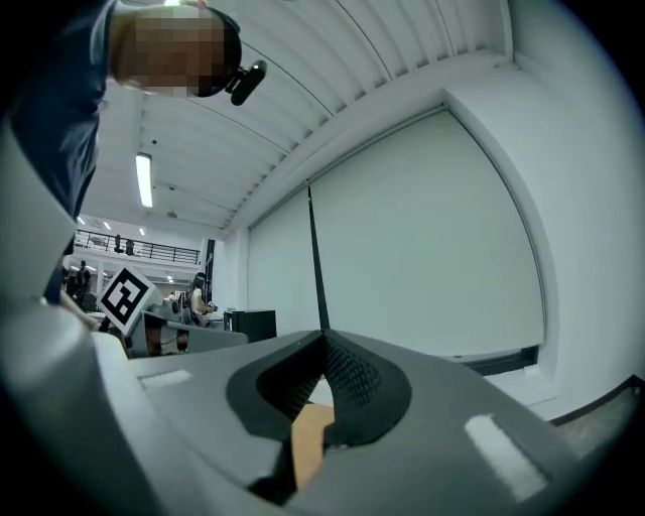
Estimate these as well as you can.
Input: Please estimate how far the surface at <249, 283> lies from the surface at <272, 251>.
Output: approximately 0.91 m
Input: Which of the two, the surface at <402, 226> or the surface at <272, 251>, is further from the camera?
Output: the surface at <272, 251>
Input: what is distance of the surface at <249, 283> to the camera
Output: approximately 2.54 m
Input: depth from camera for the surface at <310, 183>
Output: approximately 1.81 m
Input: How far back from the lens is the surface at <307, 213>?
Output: approximately 1.76 m
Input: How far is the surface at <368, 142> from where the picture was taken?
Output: approximately 1.28 m
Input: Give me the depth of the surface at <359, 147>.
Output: approximately 1.35 m
